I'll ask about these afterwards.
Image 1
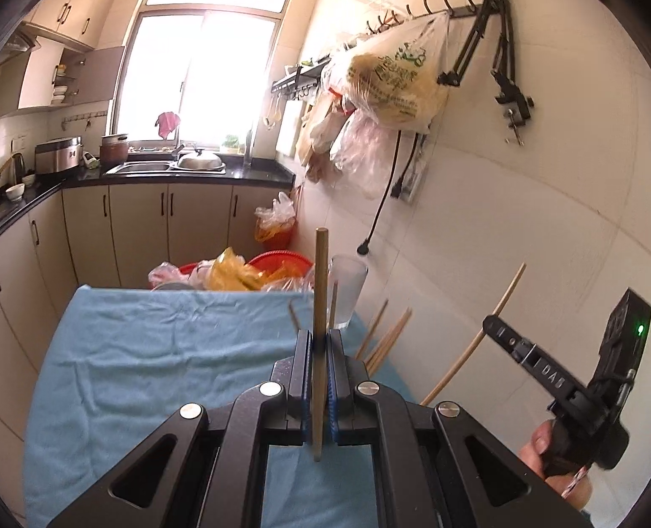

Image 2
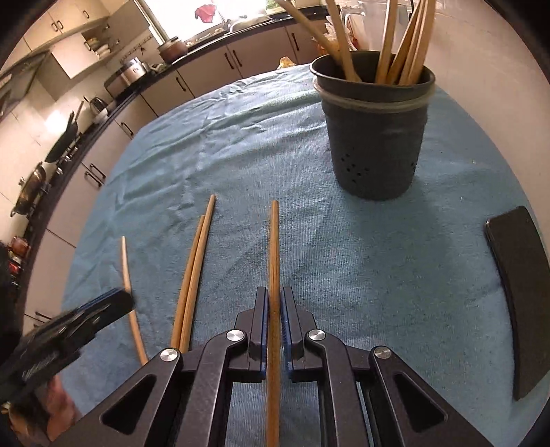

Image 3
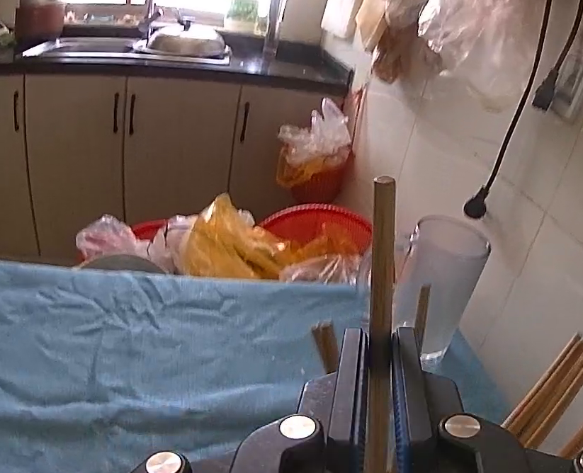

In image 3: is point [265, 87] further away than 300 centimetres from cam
no
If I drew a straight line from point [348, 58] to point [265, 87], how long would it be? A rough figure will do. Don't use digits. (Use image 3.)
thirty-one centimetres
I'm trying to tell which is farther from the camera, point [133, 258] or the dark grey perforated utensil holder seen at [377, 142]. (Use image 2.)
point [133, 258]
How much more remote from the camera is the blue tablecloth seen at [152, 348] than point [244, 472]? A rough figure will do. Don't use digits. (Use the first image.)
thirty-three centimetres
